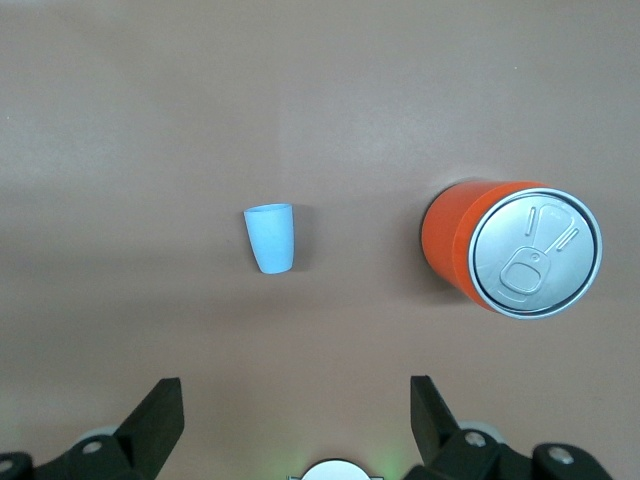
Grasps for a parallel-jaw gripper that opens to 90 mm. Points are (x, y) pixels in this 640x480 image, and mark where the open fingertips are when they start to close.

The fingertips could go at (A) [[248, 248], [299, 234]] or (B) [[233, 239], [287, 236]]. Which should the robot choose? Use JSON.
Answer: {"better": "A", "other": "slips"}

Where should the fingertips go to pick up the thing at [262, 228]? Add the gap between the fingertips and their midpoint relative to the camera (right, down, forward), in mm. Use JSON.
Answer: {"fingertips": [[246, 244], [299, 236]], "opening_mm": 90, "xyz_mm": [-82, -2, 643]}

